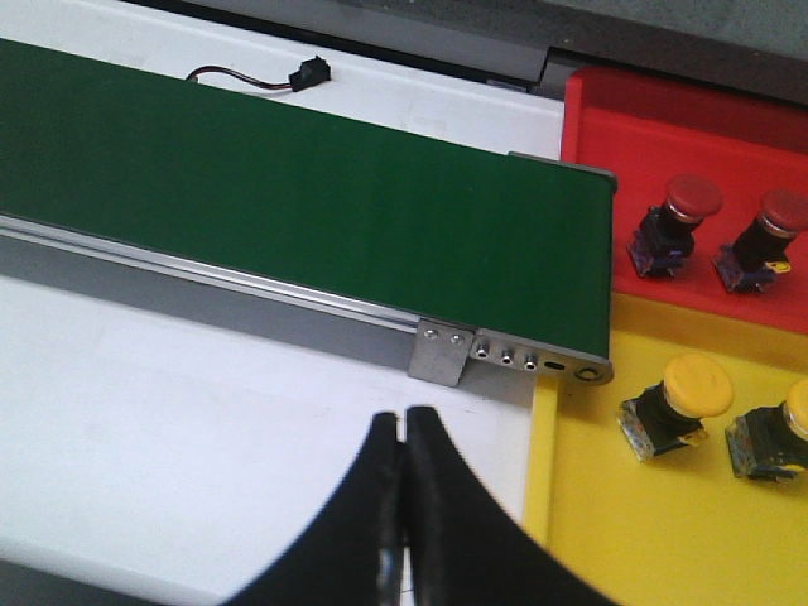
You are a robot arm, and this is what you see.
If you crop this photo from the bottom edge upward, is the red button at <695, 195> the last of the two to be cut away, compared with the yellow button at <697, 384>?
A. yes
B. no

A.

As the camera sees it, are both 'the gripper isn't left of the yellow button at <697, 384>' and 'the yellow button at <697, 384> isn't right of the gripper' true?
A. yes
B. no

B.

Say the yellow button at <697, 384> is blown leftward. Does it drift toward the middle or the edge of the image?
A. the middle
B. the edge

A.

